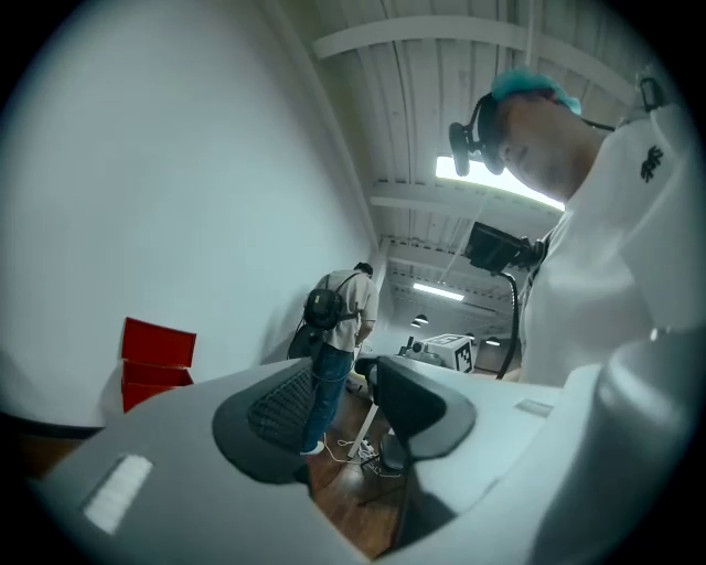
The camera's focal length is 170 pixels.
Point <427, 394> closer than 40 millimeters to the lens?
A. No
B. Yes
A.
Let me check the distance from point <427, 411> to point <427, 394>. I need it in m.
0.008 meters
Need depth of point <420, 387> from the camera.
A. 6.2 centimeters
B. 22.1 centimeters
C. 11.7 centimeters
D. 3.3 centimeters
A.
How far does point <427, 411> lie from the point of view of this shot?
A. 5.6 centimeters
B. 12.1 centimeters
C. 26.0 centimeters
A.
